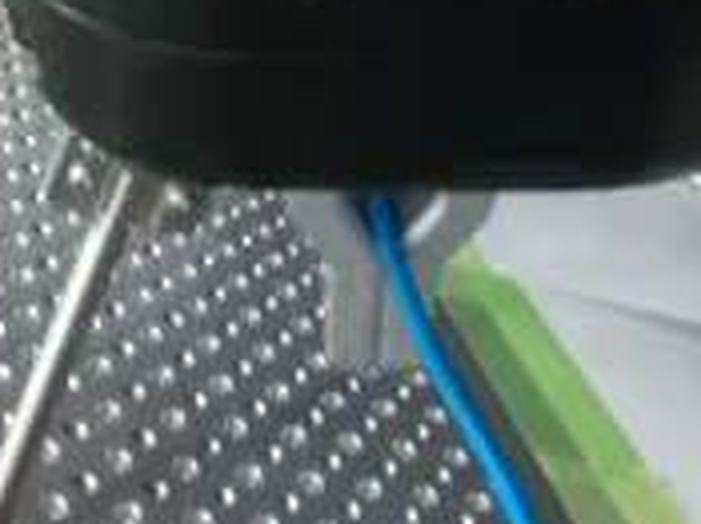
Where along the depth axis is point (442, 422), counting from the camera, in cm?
About 41.4 cm from the camera.
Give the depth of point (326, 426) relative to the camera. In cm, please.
About 38.0 cm from the camera.
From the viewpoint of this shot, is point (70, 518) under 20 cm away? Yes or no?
No.
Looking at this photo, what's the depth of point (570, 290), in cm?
Depth: 54.9 cm.
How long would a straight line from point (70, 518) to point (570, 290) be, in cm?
I get 30.4 cm.
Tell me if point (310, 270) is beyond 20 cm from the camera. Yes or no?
Yes.
